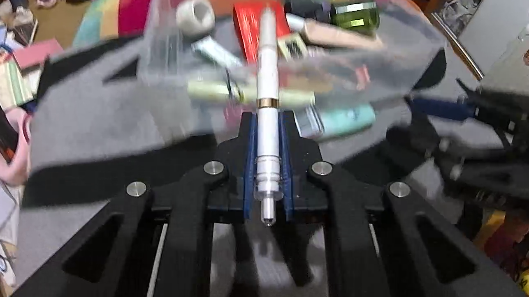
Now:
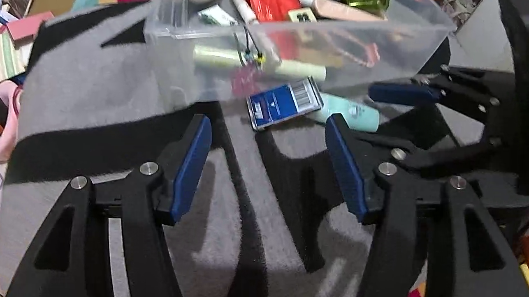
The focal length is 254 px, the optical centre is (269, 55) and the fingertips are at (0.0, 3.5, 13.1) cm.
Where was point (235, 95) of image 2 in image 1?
[229, 126]
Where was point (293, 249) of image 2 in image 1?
[284, 266]
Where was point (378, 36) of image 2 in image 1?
[368, 58]
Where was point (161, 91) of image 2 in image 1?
[160, 125]
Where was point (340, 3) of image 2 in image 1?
[331, 25]
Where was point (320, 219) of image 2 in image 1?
[309, 238]
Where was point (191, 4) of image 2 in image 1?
[186, 37]
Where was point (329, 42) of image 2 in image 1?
[318, 69]
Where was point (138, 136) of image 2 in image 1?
[139, 166]
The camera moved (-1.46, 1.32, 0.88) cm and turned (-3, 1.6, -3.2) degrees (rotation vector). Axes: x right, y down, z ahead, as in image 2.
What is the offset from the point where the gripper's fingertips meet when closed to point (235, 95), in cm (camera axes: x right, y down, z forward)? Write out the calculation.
In image 1: (229, 126)
Lens distortion: too large to triangulate
Estimated depth ≈ 18.4 cm
Right of the camera = (x − centre x) × depth / focal length = (235 − 269) × 18.4 / 254 = -2.5 cm
Down from the camera = (y − centre y) × depth / focal length = (95 − 55) × 18.4 / 254 = 2.9 cm
From the fingertips = (right, down, depth) − fingertips = (-2.5, 2.9, 18.4) − (0.0, 3.5, 13.1) = (-2.5, -0.6, 5.3) cm
If I closed now, would that point be between the fingertips? no
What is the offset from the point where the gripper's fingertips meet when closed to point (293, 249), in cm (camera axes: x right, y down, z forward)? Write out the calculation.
In image 1: (284, 266)
Lens distortion: too large to triangulate
Estimated depth ≈ 11.6 cm
Right of the camera ≈ 1.4 cm
Down from the camera ≈ 11.4 cm
From the fingertips = (right, down, depth) − fingertips = (1.4, 11.4, 11.6) − (0.0, 3.5, 13.1) = (1.4, 7.9, -1.5) cm
If I closed now, would that point be between the fingertips? no
